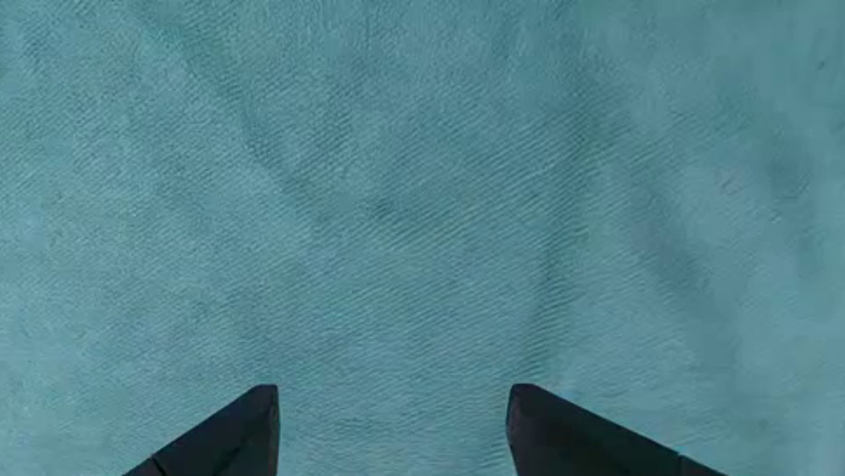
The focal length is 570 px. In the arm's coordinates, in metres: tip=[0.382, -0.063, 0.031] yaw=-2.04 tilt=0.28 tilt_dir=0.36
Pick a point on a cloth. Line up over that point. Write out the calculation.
Cloth: at (389, 206)
Spot straight below the gripper: (418, 364)
Offset right in the picture ≈ -0.008 m
Offset up in the picture ≈ 0.040 m
Picture right, in the arm's axes = (cos(yaw), sin(yaw)) = (cos(-2.04), sin(-2.04)) = (-0.452, -0.892)
Picture up, in the arm's axes = (-sin(yaw), cos(yaw)) = (0.892, -0.452)
Move = offset right · picture right + offset up · picture up = -0.008 · (-0.452, -0.892) + 0.040 · (0.892, -0.452) = (0.039, -0.011) m
New position = tip + move = (0.382, -0.063) + (0.039, -0.011) = (0.421, -0.074) m
Distance to move = √(0.039² + (-0.011)²) = 0.041 m
Lined up before moving (within 0.02 m)? 0.041 ≥ 0.02, so no
